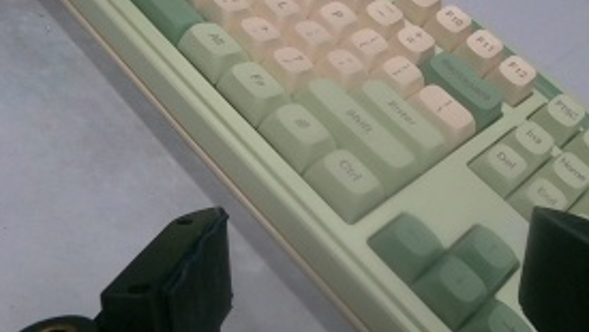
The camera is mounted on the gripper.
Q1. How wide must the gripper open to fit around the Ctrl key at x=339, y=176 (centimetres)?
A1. Maybe 2.2 cm.

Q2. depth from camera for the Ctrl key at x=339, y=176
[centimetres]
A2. Roughly 14.8 cm.

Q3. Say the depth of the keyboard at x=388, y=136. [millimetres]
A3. That's 163 mm.

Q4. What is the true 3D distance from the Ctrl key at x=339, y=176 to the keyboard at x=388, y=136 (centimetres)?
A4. It comes to 2.8 cm.

